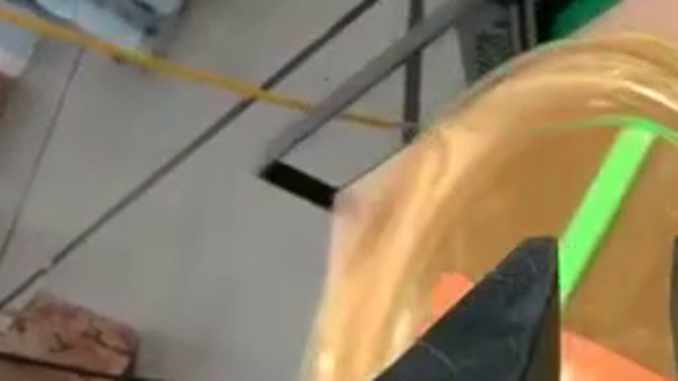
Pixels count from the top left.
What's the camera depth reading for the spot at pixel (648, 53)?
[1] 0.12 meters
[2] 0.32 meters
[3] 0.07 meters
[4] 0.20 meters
4
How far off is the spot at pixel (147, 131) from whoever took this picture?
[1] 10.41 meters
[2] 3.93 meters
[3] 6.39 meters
2
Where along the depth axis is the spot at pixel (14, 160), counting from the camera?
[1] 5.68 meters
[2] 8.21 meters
1
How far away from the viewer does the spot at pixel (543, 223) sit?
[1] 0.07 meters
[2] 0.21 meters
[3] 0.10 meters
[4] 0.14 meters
2
